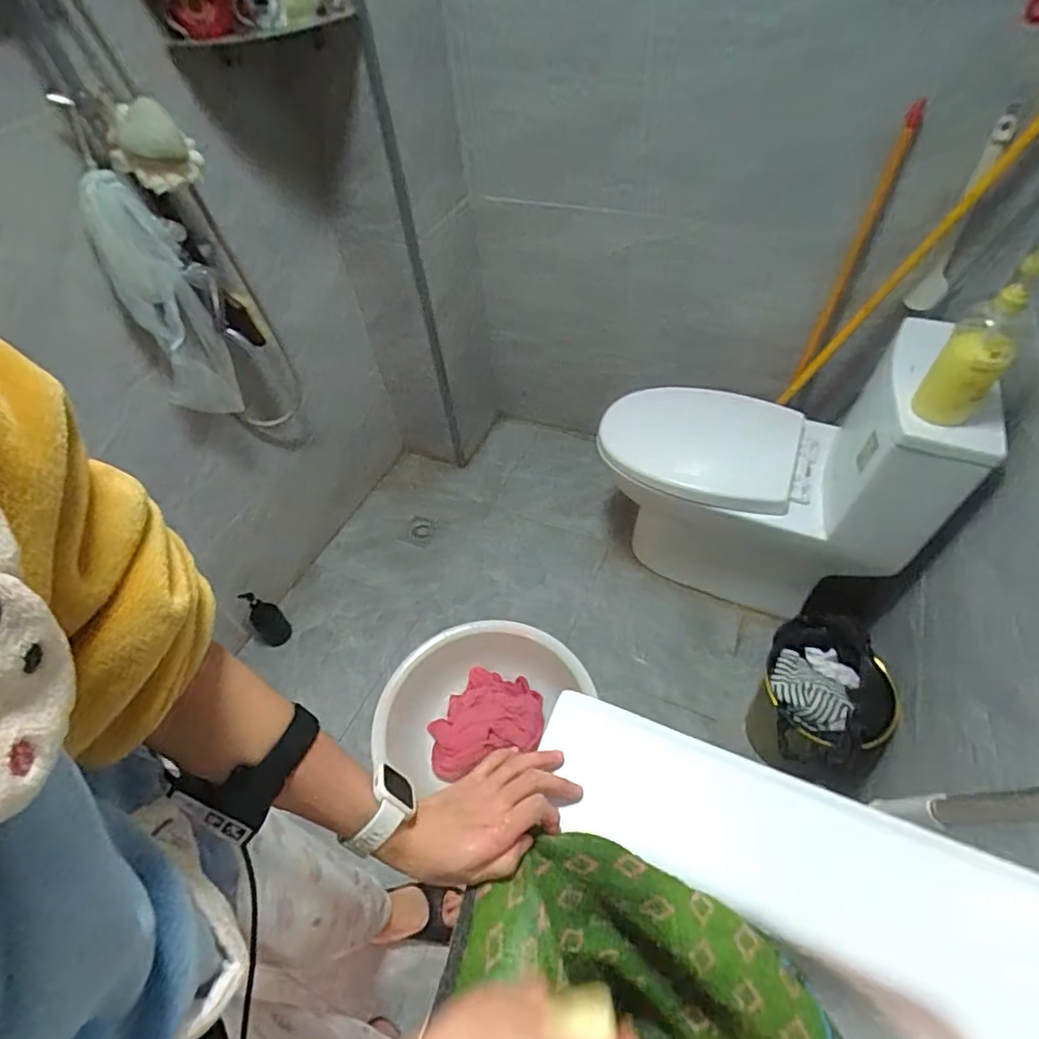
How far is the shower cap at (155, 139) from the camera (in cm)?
92.0
